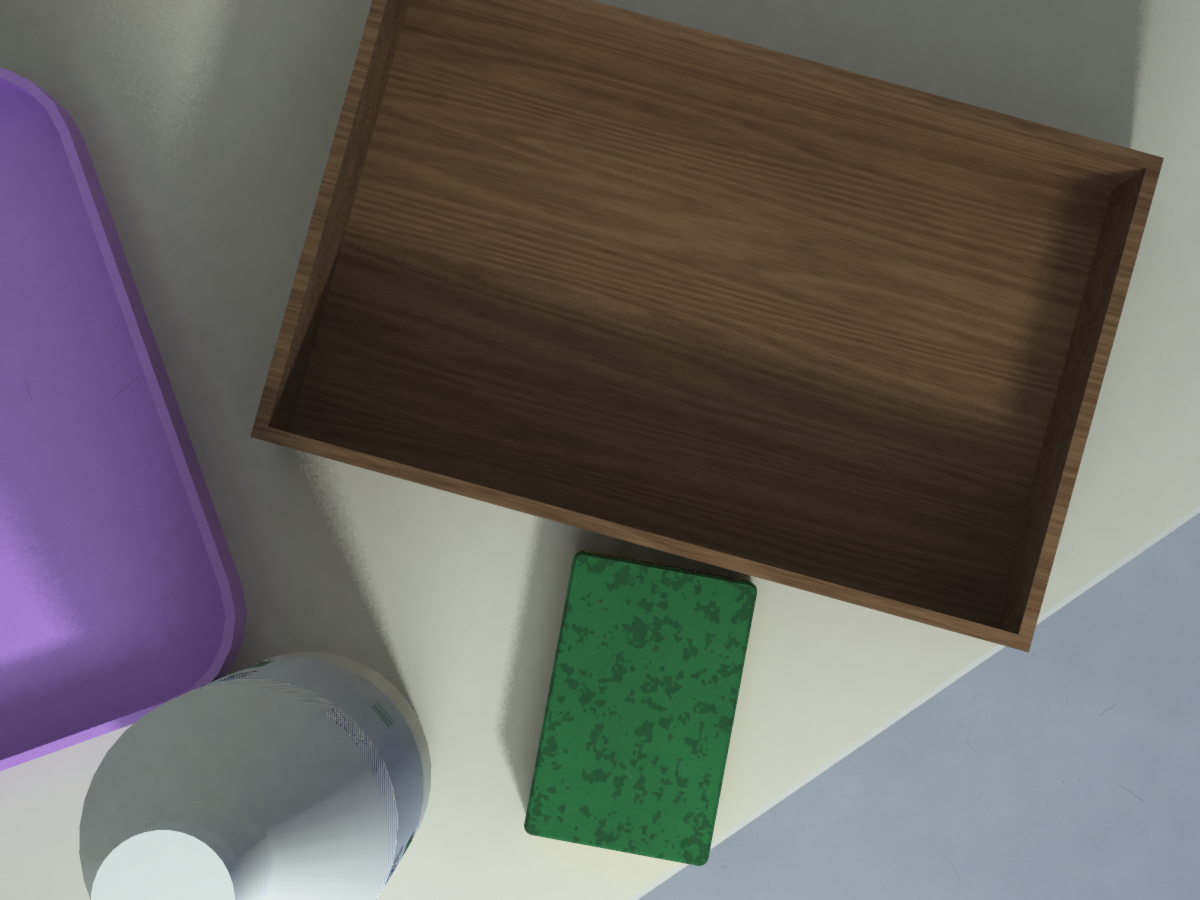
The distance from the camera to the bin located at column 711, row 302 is 91.2 cm.
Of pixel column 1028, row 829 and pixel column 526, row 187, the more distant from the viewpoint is pixel column 1028, row 829.
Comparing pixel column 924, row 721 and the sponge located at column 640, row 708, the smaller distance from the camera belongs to the sponge located at column 640, row 708.
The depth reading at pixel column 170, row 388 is 91.0 cm.
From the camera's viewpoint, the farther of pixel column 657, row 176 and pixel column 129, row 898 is pixel column 657, row 176.
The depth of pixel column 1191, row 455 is 91.4 cm.
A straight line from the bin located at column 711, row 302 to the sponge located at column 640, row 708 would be 12.9 cm long.
